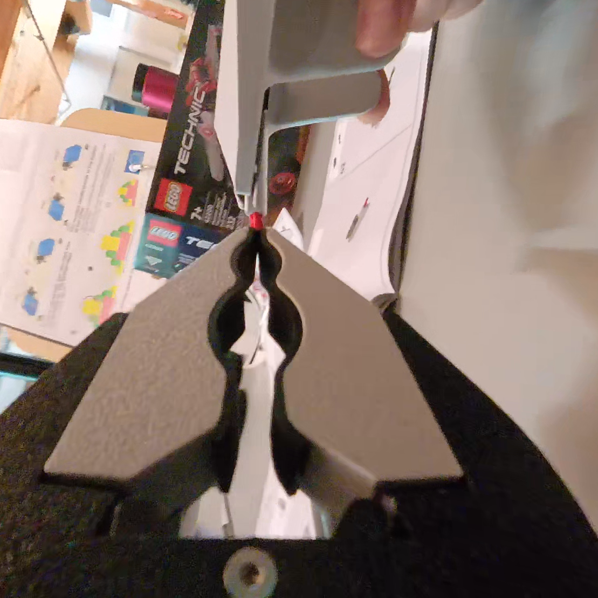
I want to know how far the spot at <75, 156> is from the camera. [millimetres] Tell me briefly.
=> The spot at <75, 156> has a depth from the camera of 552 mm.
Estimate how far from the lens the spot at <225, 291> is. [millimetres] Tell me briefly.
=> The estimated depth of the spot at <225, 291> from the camera is 102 mm.
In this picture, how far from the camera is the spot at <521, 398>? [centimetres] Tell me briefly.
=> The camera sees the spot at <521, 398> at a depth of 14.6 cm.
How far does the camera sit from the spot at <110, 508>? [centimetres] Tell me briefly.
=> Measured from the camera, the spot at <110, 508> is 6.0 cm away.
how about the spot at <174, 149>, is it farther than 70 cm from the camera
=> No.
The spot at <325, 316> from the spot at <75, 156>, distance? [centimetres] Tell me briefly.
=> Measured point to point, the spot at <325, 316> and the spot at <75, 156> are 58.6 cm apart.
